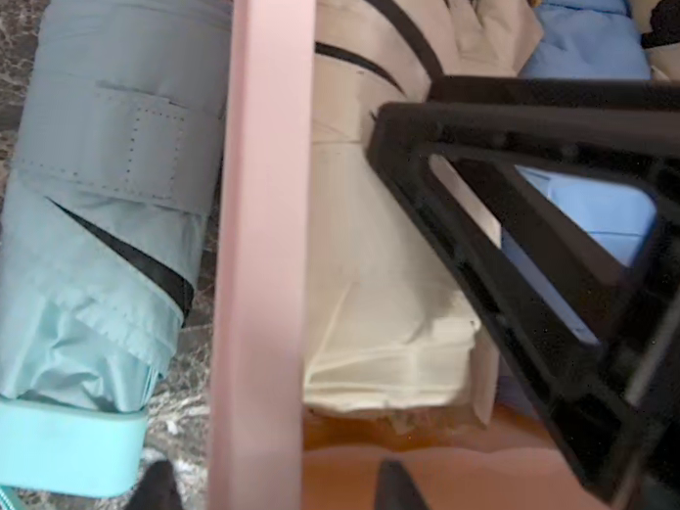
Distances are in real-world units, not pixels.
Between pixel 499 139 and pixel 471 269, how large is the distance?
25 mm

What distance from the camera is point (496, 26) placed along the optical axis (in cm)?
20.8

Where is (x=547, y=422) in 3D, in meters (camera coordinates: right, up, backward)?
(0.035, -0.025, -0.125)

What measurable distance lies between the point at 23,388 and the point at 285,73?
146 millimetres

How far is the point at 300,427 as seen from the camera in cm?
10.5

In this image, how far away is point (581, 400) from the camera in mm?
120

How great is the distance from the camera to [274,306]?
0.339 feet

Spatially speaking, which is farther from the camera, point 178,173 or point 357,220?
point 178,173

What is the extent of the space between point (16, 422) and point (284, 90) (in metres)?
0.15

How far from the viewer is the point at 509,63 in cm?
21.0

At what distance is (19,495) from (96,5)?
156 mm

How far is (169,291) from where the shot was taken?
0.695 ft

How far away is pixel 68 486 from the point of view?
0.21 metres

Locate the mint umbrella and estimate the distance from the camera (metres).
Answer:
(103, 190), 0.195 metres

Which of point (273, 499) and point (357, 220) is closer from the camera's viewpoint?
point (273, 499)

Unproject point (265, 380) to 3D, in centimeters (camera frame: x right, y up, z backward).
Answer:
(-1.2, -1.7, -10.3)

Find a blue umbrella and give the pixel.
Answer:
(580, 28)

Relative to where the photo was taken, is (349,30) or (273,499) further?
(349,30)

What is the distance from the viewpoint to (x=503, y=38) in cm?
20.8
